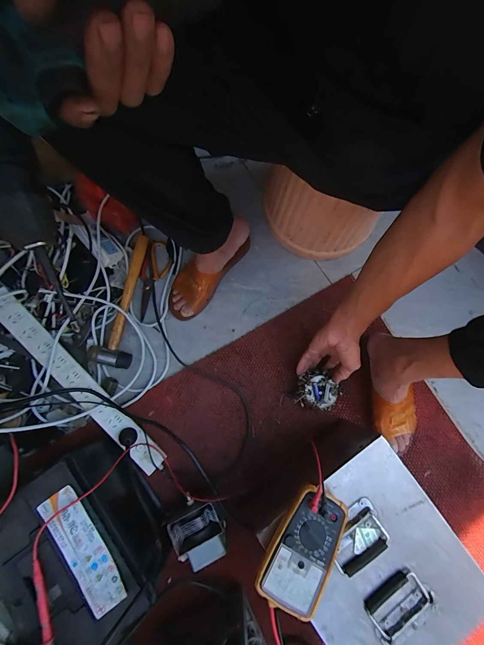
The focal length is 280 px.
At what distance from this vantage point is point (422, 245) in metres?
0.351

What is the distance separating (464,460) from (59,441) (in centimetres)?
91.4

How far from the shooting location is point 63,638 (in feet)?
1.311

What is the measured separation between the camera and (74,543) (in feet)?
1.381

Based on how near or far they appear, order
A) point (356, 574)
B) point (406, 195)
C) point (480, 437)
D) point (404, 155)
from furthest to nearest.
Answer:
point (480, 437) > point (356, 574) > point (406, 195) > point (404, 155)

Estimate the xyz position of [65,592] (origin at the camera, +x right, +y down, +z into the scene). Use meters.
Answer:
(-0.257, 0.392, 0.412)

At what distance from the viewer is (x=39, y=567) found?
40.9 centimetres

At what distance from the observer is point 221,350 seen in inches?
26.81

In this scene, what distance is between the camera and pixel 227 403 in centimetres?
65.5

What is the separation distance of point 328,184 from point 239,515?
65.2cm

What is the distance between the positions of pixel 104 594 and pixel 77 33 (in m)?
0.617

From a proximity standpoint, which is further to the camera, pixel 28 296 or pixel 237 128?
pixel 28 296

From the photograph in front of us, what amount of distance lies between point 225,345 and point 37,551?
46.5 centimetres

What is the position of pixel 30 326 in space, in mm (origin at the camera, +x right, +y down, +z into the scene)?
(-440, 8, 589)

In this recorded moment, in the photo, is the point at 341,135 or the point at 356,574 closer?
the point at 341,135

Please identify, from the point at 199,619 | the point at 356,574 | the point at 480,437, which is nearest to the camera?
the point at 356,574

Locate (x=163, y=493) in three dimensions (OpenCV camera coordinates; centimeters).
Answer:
(-17.4, 37.8, 62.8)

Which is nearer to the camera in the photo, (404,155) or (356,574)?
(404,155)

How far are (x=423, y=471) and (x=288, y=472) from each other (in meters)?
0.313

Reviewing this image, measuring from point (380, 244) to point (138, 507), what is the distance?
0.661 m

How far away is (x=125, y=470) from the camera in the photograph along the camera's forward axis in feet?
1.959

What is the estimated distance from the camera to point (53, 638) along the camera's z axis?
38.8 cm

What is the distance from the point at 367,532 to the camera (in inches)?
18.13
